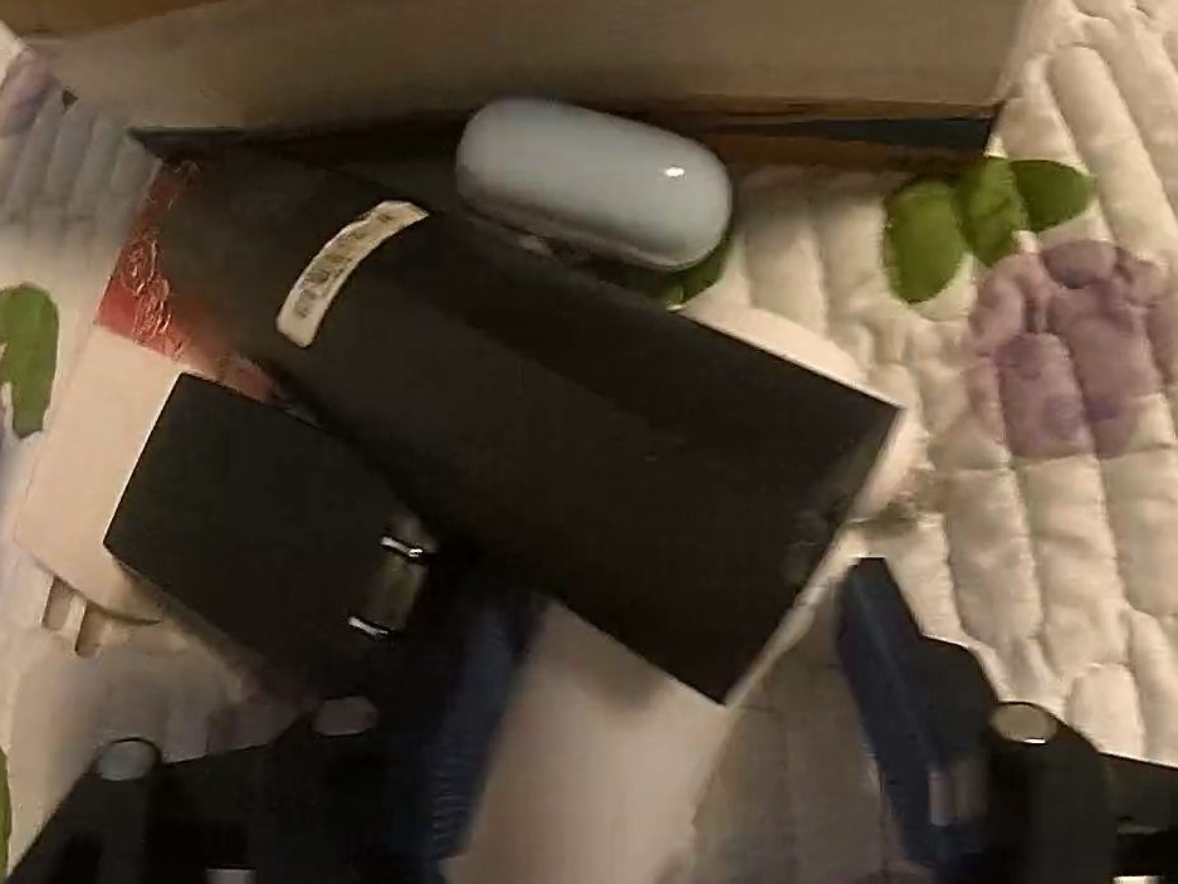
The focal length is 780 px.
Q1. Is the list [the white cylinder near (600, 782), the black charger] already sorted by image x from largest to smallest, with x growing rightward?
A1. Yes.

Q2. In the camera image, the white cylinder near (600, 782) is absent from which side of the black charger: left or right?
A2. Left.

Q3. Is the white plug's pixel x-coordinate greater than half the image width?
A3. No.

